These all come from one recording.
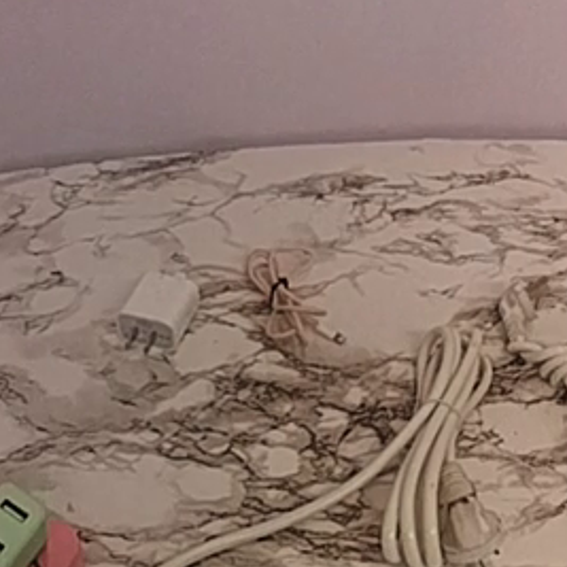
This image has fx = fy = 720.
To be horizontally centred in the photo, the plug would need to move right.
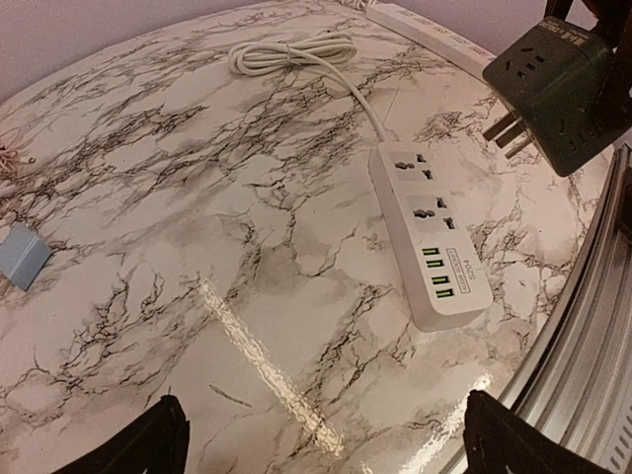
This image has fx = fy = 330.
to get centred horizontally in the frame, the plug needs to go left.
